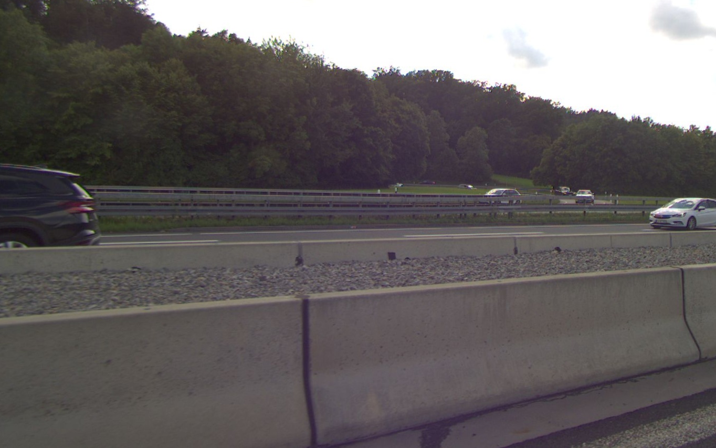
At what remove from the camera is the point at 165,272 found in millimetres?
4845

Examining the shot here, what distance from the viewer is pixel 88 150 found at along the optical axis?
41989mm

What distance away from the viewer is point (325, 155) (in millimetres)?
54774

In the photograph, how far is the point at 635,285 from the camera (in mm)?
4601

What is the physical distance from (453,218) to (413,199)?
201cm

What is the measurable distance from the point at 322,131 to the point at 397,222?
31943 millimetres

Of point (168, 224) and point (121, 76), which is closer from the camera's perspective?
point (168, 224)

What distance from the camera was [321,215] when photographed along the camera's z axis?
71.0 ft

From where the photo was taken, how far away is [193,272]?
492 centimetres

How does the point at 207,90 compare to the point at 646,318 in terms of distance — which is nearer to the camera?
the point at 646,318

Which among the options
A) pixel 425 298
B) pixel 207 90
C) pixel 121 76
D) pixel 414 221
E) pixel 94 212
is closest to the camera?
pixel 425 298

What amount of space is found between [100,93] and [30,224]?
130 feet

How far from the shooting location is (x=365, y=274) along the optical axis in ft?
16.4

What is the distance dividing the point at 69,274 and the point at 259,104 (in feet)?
146

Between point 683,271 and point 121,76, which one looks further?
point 121,76

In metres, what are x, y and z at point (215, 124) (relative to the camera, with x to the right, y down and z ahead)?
(-14.76, -10.01, 55.39)

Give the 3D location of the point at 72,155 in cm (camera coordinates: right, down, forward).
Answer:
(-2203, -516, 4231)

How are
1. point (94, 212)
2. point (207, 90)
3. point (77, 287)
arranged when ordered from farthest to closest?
point (207, 90) > point (94, 212) > point (77, 287)

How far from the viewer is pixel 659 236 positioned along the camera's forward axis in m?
8.42

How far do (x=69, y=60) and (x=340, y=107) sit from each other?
78.9 feet

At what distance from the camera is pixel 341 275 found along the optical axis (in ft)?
16.1

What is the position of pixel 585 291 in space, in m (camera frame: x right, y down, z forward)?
(1.98, 0.57, 4.36)

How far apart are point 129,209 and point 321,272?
174 inches
